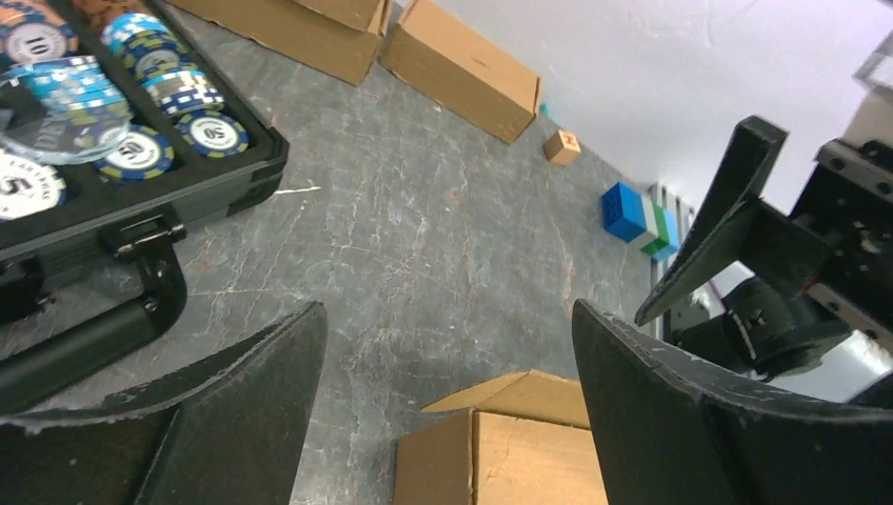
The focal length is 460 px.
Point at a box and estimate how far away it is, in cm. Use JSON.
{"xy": [438, 57], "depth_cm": 48.8}
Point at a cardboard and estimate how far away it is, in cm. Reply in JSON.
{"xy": [293, 31], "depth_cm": 41.6}
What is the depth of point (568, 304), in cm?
45.5
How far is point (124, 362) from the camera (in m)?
0.247
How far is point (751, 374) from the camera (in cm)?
43.3
